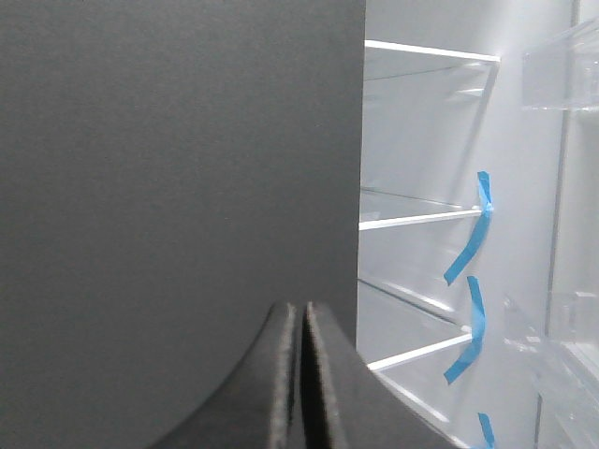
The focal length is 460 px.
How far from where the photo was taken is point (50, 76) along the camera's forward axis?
0.924 feet

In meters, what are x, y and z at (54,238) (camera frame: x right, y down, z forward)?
(-0.158, 0.021, 0.299)

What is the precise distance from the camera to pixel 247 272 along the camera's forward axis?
0.376 m

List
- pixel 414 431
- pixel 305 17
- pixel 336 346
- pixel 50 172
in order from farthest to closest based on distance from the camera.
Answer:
pixel 305 17
pixel 50 172
pixel 336 346
pixel 414 431

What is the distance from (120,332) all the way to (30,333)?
0.056 m

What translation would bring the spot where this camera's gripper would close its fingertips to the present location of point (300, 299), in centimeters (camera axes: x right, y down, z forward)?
(0.1, 4.2, 25.3)

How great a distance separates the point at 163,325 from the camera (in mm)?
350

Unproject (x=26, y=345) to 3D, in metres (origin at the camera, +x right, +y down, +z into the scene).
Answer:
(-0.179, 0.091, 0.304)

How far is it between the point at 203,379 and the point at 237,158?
0.591ft

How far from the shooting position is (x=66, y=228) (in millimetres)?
301

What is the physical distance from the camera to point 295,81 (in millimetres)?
363

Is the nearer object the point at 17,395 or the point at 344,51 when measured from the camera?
the point at 17,395

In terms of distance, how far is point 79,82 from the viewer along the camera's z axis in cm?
29.0

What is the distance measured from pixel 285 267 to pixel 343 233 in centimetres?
6.1

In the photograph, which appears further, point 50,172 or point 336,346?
point 50,172

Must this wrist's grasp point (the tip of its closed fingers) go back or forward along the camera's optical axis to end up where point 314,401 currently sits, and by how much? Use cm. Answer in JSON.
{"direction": "back", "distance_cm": 3.1}

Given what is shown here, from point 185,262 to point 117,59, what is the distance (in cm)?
14.9

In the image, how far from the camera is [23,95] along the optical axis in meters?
0.276

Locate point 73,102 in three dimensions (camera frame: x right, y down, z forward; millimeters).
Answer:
(-141, -64, 290)

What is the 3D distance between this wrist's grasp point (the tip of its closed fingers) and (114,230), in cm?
23.7

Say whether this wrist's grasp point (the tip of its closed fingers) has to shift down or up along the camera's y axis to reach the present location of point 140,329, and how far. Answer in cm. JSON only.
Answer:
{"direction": "down", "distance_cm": 5.8}

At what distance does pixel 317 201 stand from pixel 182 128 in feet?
0.425

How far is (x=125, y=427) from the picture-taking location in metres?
0.352

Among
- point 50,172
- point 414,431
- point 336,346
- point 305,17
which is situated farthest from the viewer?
point 305,17

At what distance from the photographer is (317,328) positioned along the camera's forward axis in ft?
0.320

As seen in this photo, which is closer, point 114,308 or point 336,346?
point 336,346

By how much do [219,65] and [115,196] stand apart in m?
0.118
